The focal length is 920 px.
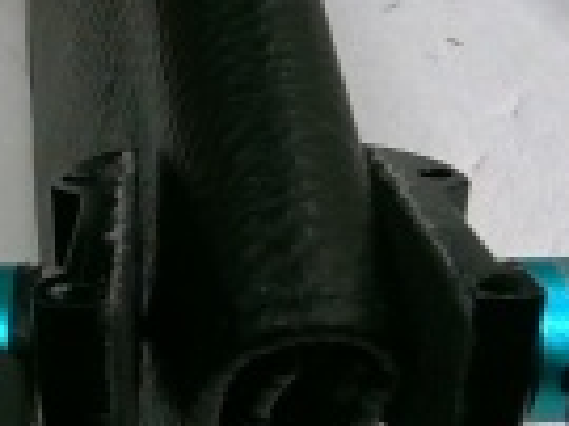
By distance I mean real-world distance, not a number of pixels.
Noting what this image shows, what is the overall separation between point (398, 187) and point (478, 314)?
0.026 metres

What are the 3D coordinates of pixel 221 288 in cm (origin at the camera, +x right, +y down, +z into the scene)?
(-0.6, 0.7, 8.9)

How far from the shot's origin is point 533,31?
0.231 metres

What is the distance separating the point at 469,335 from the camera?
7.9cm

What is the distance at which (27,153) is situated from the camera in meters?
0.202

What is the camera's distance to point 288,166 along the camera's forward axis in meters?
0.099

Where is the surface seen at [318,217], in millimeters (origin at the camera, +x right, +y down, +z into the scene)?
(3, 1, 95)

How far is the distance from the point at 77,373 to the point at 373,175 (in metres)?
0.045

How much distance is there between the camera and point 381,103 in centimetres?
21.5

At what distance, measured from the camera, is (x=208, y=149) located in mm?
101

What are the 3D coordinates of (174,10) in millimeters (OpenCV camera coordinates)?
(-14, -25, 117)

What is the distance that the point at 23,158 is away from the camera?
201 mm

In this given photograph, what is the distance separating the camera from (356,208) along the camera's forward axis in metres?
0.098

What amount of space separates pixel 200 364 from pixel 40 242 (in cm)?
10.6

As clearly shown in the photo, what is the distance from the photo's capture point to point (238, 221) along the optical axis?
0.309ft
